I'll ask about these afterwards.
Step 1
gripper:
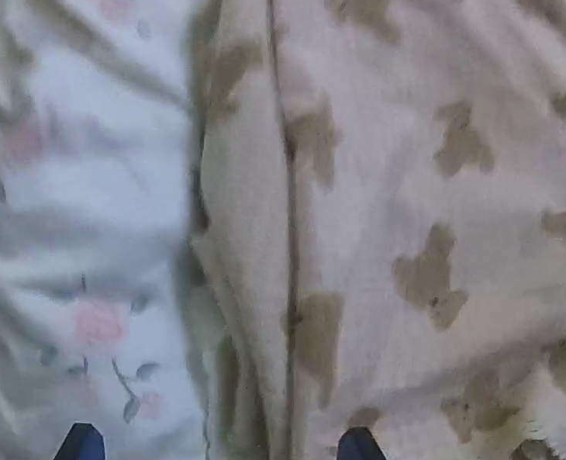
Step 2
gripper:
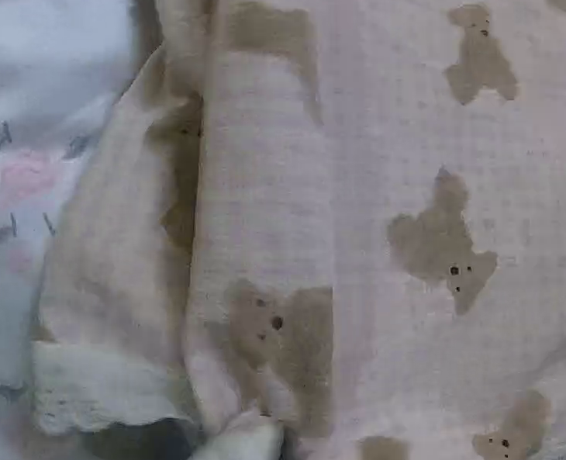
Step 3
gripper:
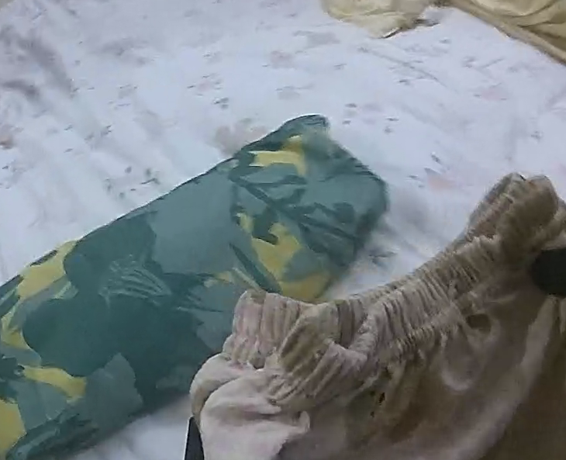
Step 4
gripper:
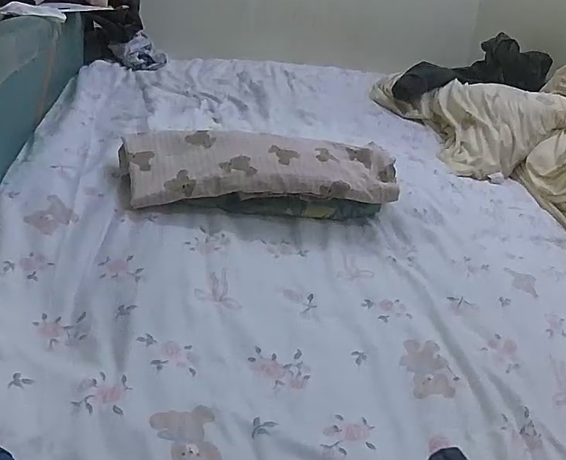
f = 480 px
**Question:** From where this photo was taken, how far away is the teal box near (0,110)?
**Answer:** 19.6 inches from the camera.

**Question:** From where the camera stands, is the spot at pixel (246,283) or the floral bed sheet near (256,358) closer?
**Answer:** The floral bed sheet near (256,358) is closest.

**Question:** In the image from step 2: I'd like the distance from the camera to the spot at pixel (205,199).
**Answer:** Approximately 4.9 inches.

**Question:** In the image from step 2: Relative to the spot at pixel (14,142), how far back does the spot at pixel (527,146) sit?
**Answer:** About 1.8 inches.

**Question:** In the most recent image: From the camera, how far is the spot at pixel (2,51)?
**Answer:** 19.2 inches.

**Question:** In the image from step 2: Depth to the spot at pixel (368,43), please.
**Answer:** 6.0 inches or so.

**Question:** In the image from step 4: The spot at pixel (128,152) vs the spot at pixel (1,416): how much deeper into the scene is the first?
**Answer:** Looks like 12.9 inches.

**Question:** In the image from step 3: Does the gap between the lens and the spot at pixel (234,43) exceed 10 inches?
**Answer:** Yes

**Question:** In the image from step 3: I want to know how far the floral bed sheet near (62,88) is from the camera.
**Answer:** The camera is 22.0 inches from the floral bed sheet near (62,88).

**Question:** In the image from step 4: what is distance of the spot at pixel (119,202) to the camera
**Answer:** 22.2 inches, roughly.

